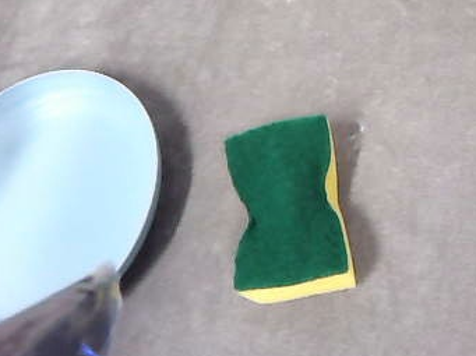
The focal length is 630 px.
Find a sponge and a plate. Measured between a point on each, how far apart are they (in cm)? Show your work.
Sponge: at (295, 254), depth ≈ 34.3 cm
Plate: at (36, 196), depth ≈ 45.4 cm
Gap in the image plane ≈ 19.1 cm
Depth gap = 45.4 − 34.3 = 11.1 cm
Total distance = √(gap in the image plane² + depth gap²) = √(19.1² + 11.1²) = 22.1 cm
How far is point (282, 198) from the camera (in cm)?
35.8
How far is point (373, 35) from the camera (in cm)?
42.5
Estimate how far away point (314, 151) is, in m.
0.360
